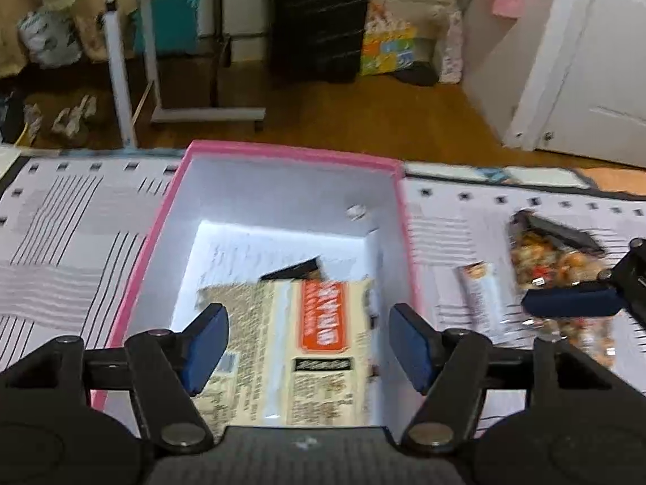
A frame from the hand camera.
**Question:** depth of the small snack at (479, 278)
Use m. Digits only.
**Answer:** 0.408

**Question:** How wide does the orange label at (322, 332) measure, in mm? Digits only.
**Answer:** 34

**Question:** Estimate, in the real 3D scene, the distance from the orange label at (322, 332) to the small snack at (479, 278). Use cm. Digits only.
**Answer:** 19.9

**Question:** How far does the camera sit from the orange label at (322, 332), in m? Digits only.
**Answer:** 0.302

